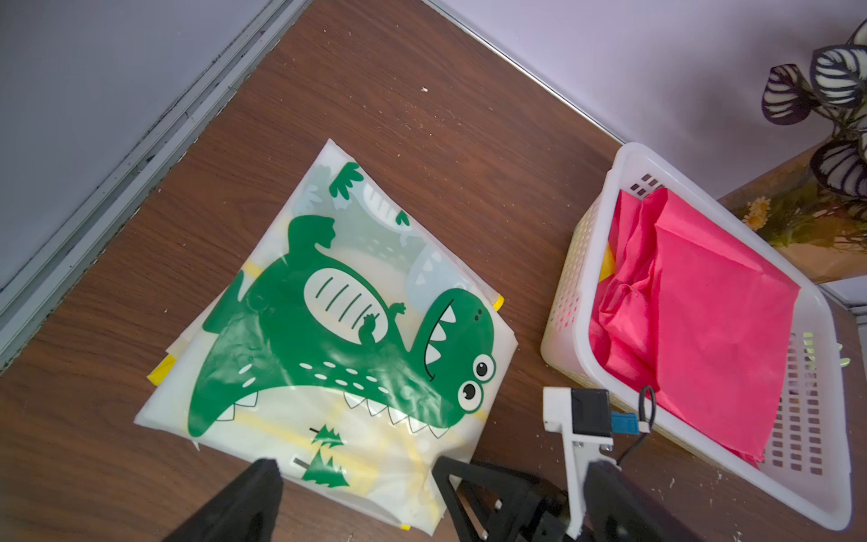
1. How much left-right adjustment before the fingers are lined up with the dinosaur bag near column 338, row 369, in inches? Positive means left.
2.8
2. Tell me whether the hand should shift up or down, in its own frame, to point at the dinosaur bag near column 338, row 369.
down
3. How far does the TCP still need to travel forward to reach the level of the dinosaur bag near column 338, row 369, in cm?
11.5
